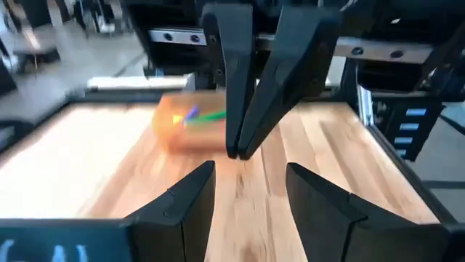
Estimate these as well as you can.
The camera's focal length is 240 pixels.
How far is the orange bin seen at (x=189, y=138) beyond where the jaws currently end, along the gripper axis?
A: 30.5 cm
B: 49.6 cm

A

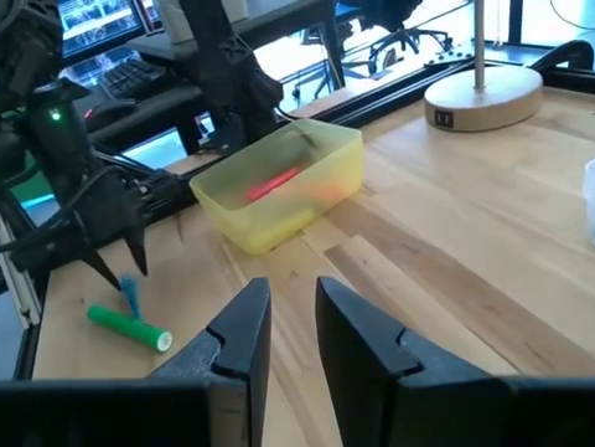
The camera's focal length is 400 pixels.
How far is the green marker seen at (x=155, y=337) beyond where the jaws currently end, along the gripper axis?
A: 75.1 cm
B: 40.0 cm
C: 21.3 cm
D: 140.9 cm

C

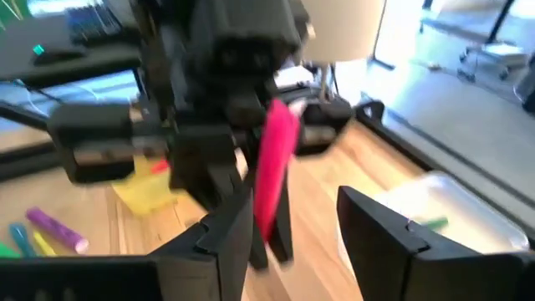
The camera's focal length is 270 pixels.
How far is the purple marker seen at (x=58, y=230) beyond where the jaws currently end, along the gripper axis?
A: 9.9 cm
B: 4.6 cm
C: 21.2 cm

C

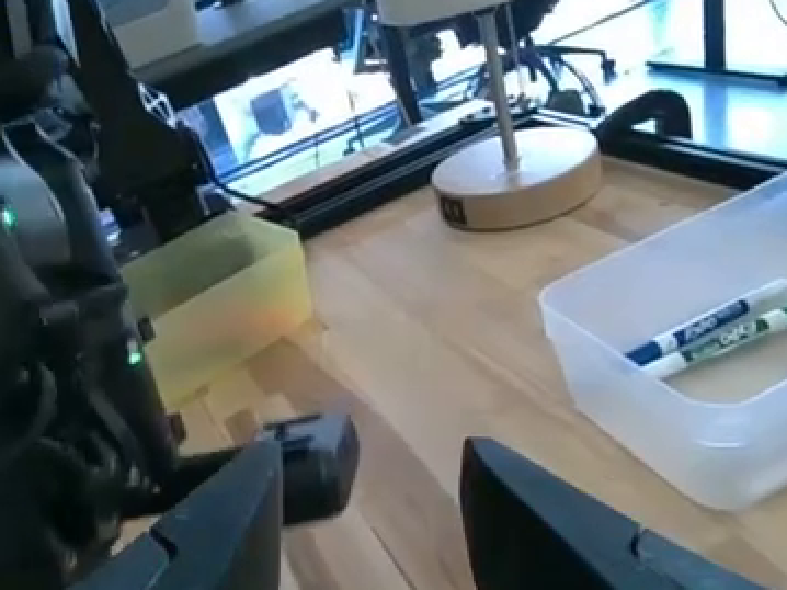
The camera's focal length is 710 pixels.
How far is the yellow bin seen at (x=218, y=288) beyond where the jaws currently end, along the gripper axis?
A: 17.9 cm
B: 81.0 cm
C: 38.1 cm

C

